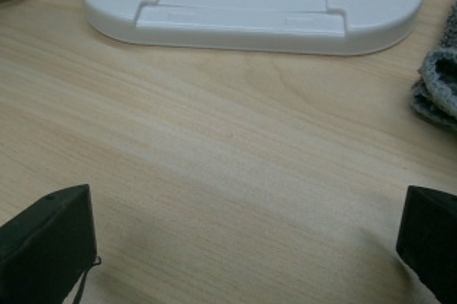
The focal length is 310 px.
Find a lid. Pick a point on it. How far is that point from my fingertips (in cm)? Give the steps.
Where the fingertips would meet: pixel (242, 197), depth ≈ 11.2 cm
Lid: pixel (250, 22), depth ≈ 13.9 cm
Forward = object depth - fingertip depth = 13.9 - 11.2 = 2.7 cm
Right of the fingertips ≈ 0.6 cm
Down from the fingertips ≈ -7.6 cm
Total distance = √(forward² + right² + down²) = √(2.7² + 0.6² + (-7.6)²) = 8.1 cm
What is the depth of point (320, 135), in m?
0.121
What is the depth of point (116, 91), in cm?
13.7
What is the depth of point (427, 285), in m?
0.077
